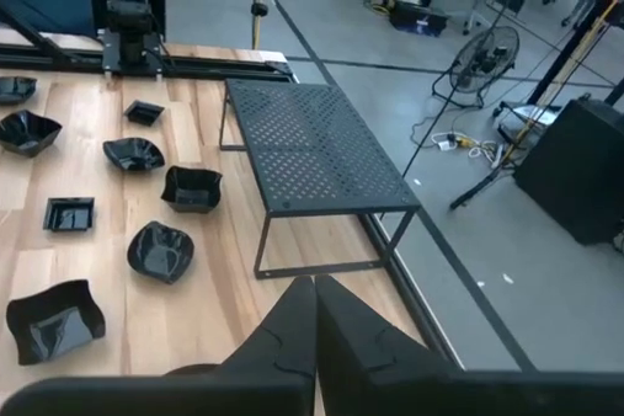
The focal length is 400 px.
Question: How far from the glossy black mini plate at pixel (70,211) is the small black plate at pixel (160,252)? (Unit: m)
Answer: 0.161 m.

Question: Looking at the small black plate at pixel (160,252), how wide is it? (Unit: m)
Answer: 0.083 m.

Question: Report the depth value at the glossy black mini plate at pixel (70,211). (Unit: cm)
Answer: 58.1 cm.

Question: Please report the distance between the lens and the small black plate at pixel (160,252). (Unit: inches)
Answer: 21.3 in.

